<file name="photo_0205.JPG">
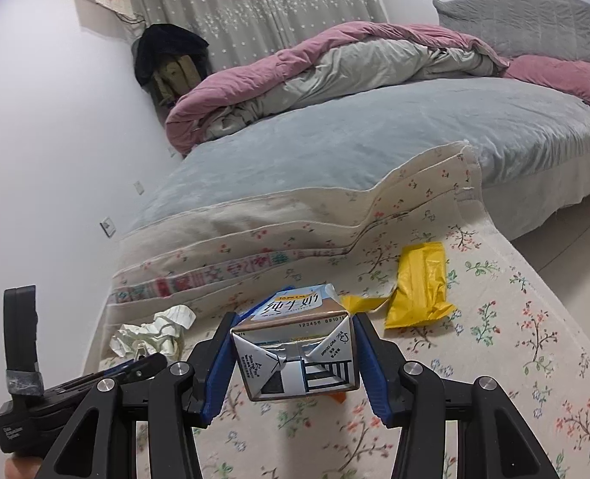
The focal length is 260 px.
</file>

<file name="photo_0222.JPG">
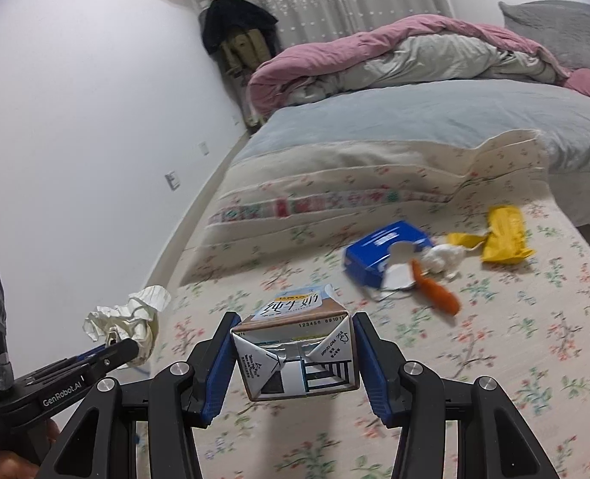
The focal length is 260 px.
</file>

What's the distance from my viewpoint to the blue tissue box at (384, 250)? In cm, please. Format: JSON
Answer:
{"value_cm": 27.7}
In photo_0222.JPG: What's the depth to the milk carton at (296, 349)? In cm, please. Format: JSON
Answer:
{"value_cm": 9.2}
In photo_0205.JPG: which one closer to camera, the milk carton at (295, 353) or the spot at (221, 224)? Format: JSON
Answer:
{"value": "milk carton at (295, 353)"}
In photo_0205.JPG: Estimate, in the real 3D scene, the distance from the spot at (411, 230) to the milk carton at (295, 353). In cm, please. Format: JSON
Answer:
{"value_cm": 28.6}
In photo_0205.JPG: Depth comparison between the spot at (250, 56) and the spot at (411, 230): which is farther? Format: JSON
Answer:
{"value": "spot at (250, 56)"}
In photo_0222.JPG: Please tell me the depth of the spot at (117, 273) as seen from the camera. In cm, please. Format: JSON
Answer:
{"value_cm": 75.1}
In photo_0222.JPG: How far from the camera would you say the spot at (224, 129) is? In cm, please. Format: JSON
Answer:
{"value_cm": 201.4}
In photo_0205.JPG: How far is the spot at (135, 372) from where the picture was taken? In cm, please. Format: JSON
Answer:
{"value_cm": 16.2}
